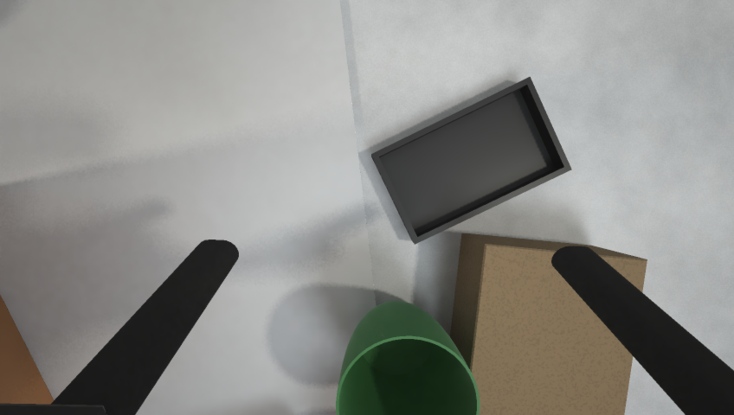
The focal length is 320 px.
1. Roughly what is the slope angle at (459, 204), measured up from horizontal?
around 0°
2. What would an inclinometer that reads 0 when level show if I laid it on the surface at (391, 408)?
around 83°
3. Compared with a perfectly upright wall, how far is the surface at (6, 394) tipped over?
around 0°
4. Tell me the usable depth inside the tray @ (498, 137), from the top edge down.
around 1.0 centimetres
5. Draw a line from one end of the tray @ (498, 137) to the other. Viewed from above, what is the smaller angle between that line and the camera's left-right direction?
around 26°
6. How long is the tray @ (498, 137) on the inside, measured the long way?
around 9.9 centimetres
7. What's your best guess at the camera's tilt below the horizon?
around 87°
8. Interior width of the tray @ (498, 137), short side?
around 5.5 centimetres
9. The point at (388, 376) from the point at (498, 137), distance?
around 16.9 centimetres
